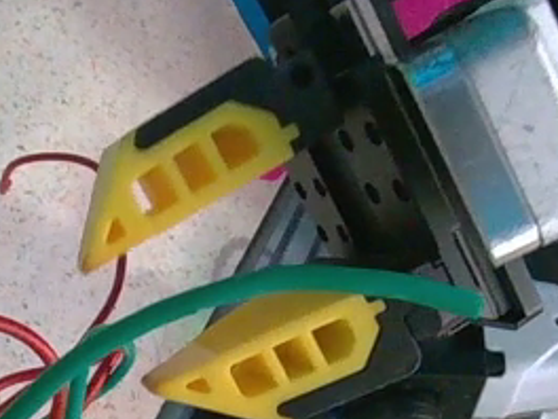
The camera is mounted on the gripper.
Is the spot at (444, 263) more remote from the camera than the spot at (343, 257)? Reply YES or NO. Answer: NO
Is the spot at (527, 348) more remote from the camera than the spot at (140, 41)? Reply YES or NO. Answer: NO
Is the spot at (360, 329) more remote from the camera than the spot at (168, 15)? Reply YES or NO. Answer: NO
